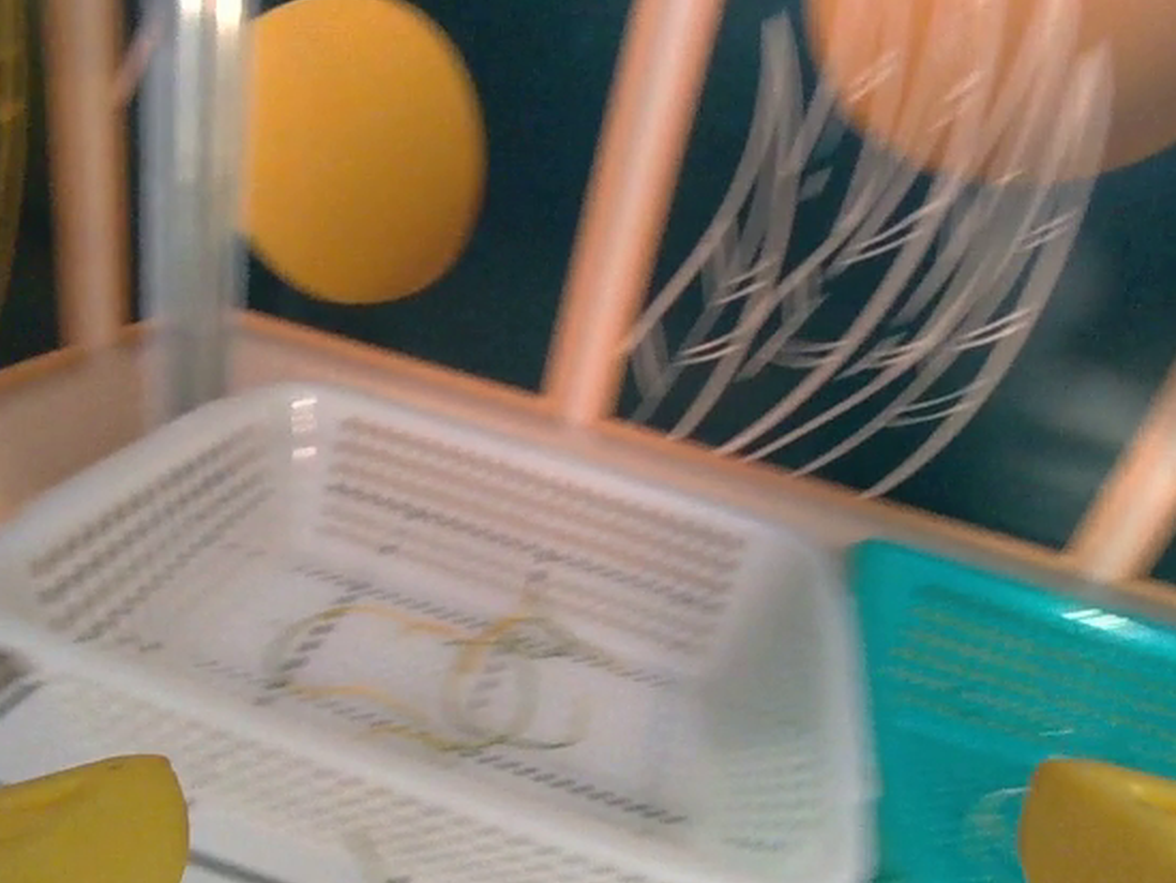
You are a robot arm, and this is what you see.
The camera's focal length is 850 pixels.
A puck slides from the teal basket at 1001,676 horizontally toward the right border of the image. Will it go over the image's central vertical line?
No.
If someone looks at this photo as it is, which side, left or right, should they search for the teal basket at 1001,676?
Right.
